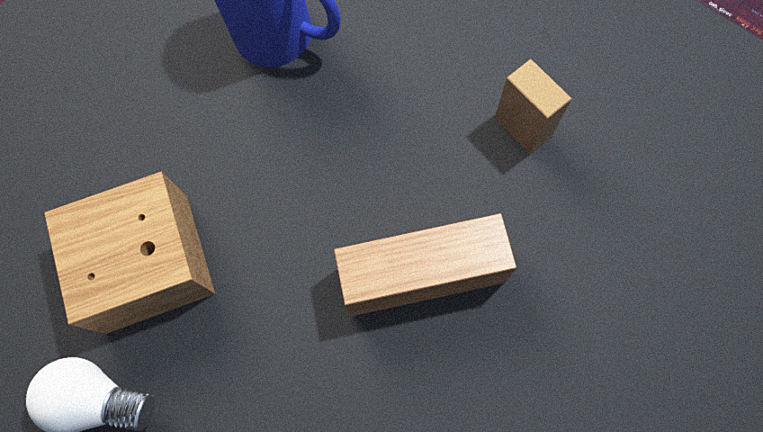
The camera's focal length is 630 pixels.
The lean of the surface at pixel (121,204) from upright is 90°.
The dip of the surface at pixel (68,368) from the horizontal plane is 47°.
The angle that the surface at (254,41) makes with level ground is 90°.
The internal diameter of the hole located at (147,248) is 1 centimeter.
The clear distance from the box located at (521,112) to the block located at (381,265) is 7 centimeters.
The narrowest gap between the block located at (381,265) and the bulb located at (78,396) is 15 centimeters.
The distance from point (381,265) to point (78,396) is 22 centimeters.
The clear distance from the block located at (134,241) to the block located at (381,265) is 10 centimeters.
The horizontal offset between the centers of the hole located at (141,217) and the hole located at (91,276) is 5 centimeters.
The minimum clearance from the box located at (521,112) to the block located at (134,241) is 26 centimeters.
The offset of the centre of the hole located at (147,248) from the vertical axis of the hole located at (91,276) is 4 centimeters.
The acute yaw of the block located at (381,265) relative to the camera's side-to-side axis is 12°.
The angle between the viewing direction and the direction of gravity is 17°.
